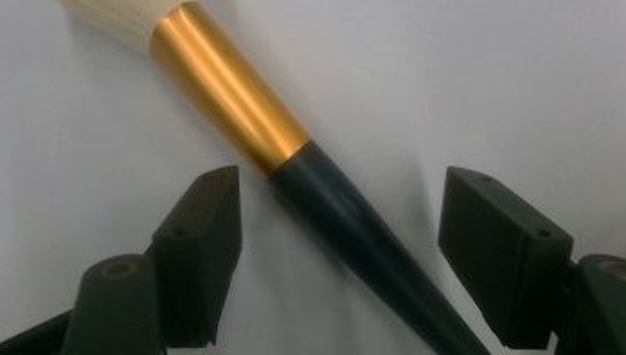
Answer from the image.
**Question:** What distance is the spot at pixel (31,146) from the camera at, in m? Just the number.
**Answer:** 0.110

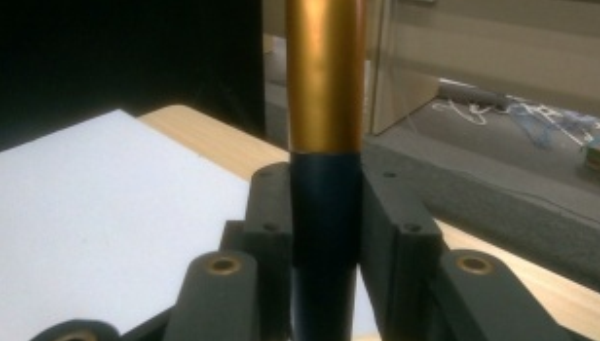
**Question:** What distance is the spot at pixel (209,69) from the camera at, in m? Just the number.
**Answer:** 1.274

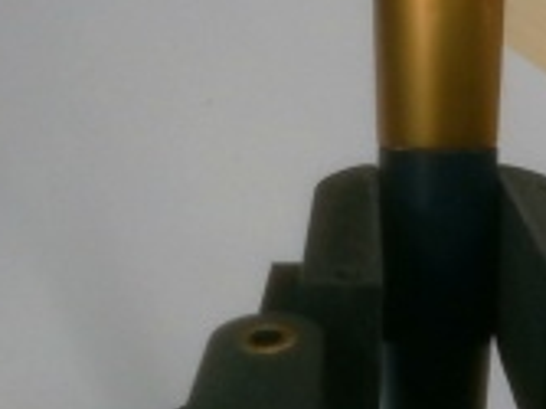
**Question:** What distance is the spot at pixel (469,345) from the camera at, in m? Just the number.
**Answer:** 0.086

